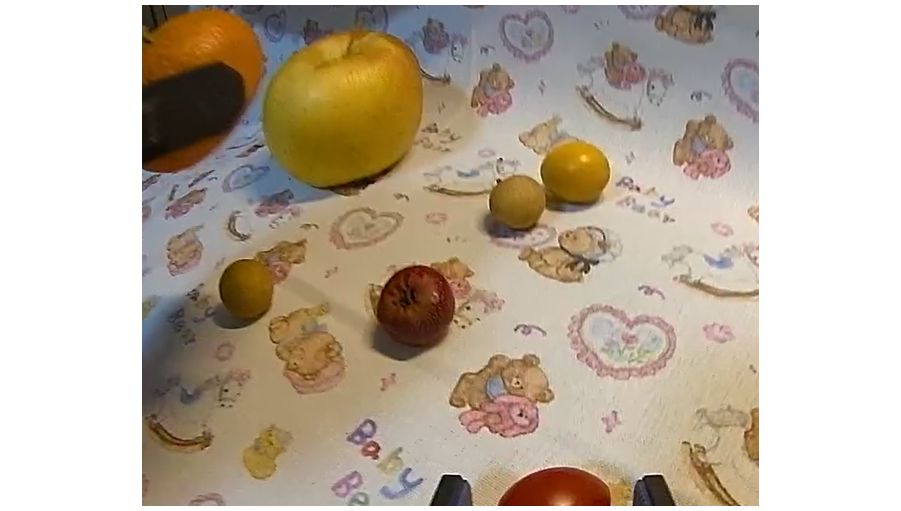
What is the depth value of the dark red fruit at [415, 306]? Close to 16.2 centimetres.
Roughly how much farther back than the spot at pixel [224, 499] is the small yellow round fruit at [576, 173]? 7.6 centimetres more distance.
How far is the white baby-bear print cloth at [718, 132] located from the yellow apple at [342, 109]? That's roughly 17.8 centimetres.
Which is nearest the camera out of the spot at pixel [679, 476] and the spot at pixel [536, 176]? The spot at pixel [679, 476] is in front.
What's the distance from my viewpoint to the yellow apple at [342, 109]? About 23.1 centimetres.
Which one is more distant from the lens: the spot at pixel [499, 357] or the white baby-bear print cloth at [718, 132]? The white baby-bear print cloth at [718, 132] is farther.
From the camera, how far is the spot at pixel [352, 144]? Close to 24.3 centimetres.
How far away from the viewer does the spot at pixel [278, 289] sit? Depth: 21.2 centimetres.
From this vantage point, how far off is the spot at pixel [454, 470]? Maybe 13.2 centimetres.
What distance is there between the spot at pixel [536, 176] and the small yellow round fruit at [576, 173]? roughly 3.9 centimetres
